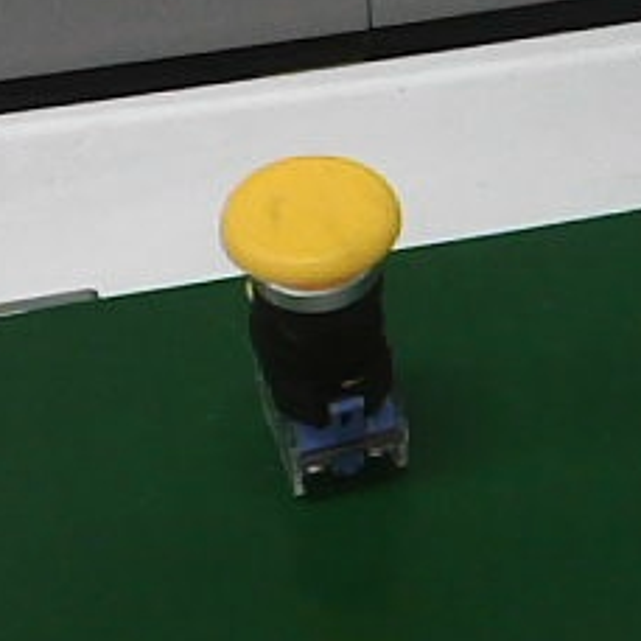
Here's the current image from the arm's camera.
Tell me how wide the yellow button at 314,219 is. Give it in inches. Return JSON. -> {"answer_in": 1.4}
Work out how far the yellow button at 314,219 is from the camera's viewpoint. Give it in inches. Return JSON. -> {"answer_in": 11.0}
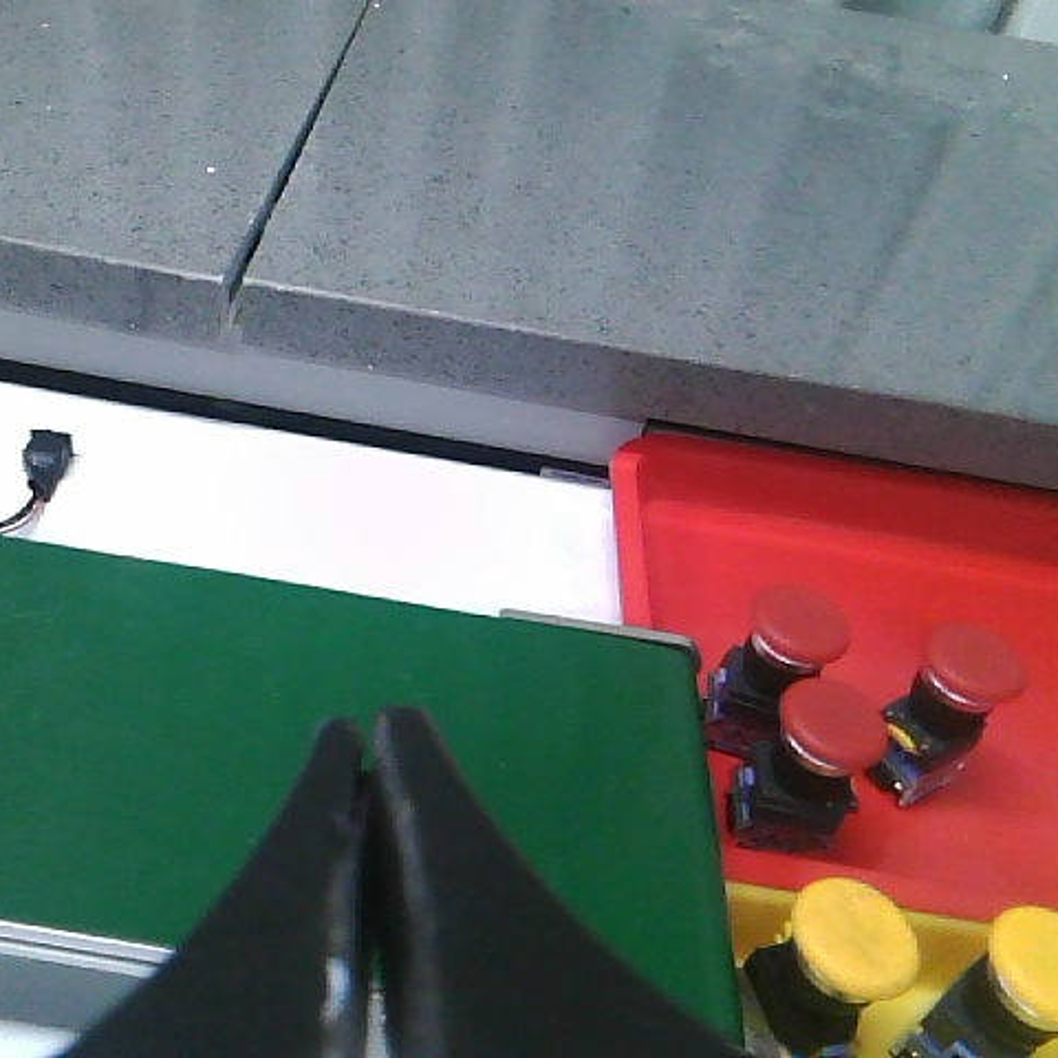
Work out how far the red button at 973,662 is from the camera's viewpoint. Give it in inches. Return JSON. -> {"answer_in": 15.9}
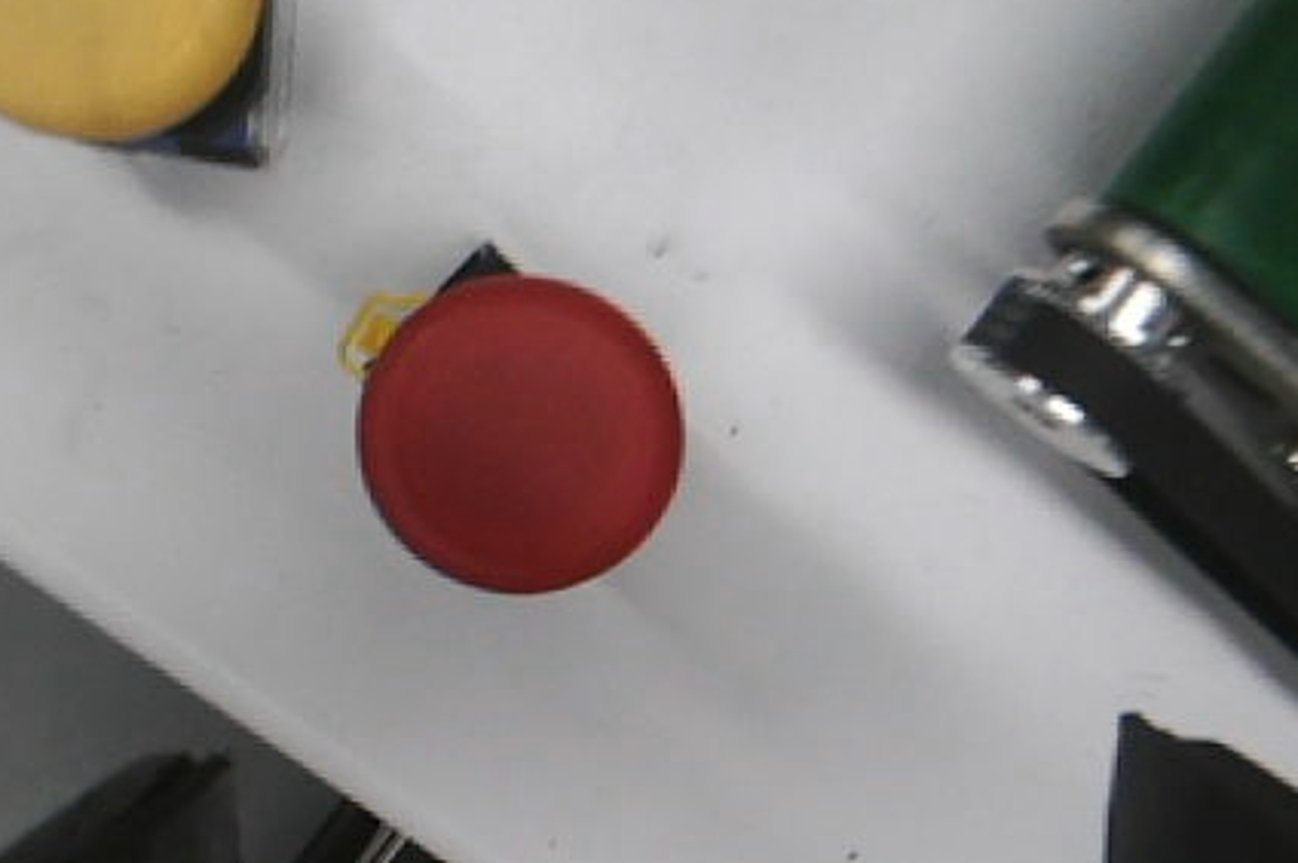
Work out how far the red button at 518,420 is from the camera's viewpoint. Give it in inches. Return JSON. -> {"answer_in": 6.9}
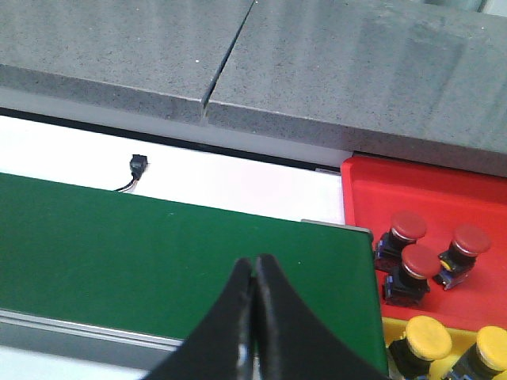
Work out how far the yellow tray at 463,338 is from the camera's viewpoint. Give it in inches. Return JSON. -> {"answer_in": 14.8}
